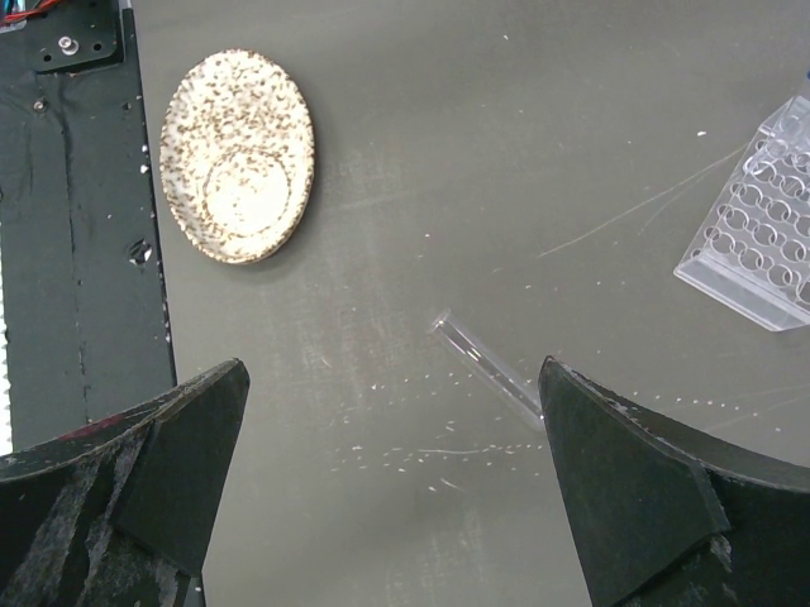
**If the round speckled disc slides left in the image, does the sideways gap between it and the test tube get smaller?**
No.

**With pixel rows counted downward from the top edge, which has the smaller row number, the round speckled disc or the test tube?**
The round speckled disc.

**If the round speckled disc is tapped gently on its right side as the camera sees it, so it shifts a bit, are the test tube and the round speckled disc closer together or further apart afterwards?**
Further apart.

